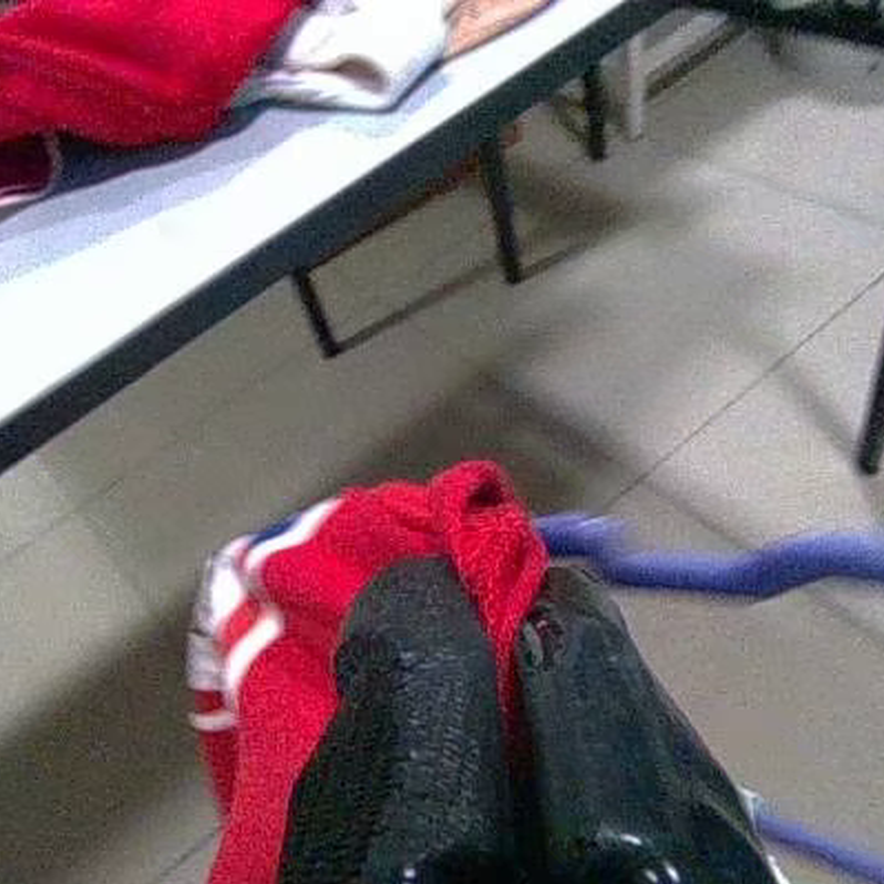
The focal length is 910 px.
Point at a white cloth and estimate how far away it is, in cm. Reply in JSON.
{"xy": [351, 54], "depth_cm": 31.1}
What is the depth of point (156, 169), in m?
0.326
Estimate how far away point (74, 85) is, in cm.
29.8
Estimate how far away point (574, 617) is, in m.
0.075
